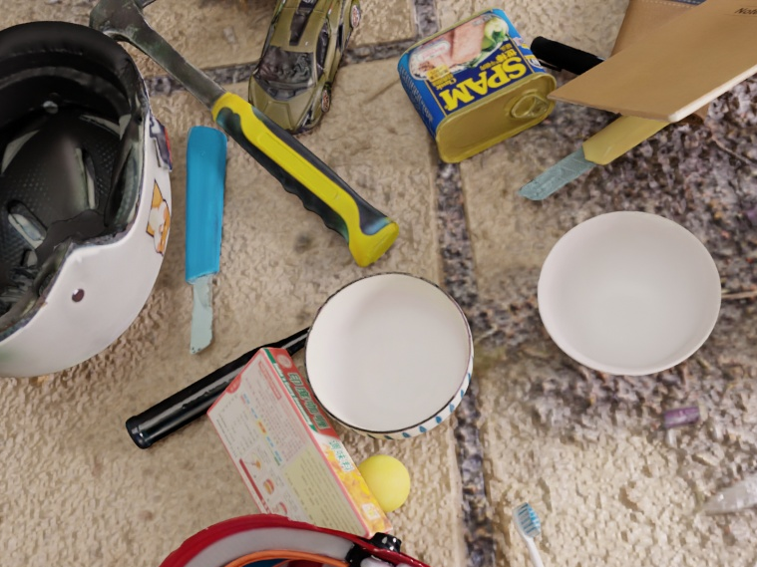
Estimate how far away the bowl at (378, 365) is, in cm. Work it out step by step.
Edge pixels: (305, 356), (473, 356)
True size across the view ~ 11.9 cm
Size in pixels = 473 - 305 = 168 px
Focal length ~ 920 px
Distance from the camera = focal length * true size / size in pixels = 920 * 11.9 / 168 = 65.2 cm
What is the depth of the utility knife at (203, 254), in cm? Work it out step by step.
Edge pixels: (206, 126), (203, 350)
True size across the view ~ 18.0 cm
Size in pixels = sqrt((206 - 203)**2 + (350 - 126)**2) = 224 px
Distance from the camera = focal length * true size / size in pixels = 920 * 18.0 / 224 = 73.9 cm
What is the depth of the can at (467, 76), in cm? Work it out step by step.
Edge pixels: (417, 112), (533, 54)
True size across the view ~ 10.2 cm
Size in pixels = sqrt((533 - 417)**2 + (112 - 54)**2) = 130 px
Distance from the camera = focal length * true size / size in pixels = 920 * 10.2 / 130 = 72.2 cm
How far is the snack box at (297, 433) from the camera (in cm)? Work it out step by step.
Edge pixels: (259, 350), (371, 536)
True size across the view ~ 15.1 cm
Size in pixels = sqrt((371 - 259)**2 + (536 - 350)**2) = 217 px
Distance from the camera = focal length * true size / size in pixels = 920 * 15.1 / 217 = 64.0 cm
